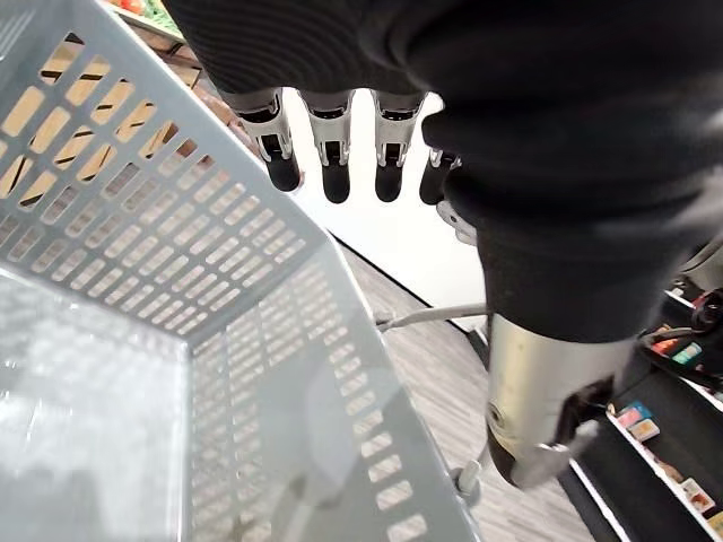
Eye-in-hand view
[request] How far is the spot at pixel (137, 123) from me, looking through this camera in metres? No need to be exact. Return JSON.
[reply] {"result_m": 0.25}
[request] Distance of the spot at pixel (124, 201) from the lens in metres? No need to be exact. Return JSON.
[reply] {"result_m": 0.24}
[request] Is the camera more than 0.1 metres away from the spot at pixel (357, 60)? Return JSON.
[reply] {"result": false}
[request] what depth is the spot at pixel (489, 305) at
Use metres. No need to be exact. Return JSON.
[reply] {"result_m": 0.08}
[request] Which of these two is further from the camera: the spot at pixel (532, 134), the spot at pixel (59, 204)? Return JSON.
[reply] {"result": "spot at pixel (59, 204)"}
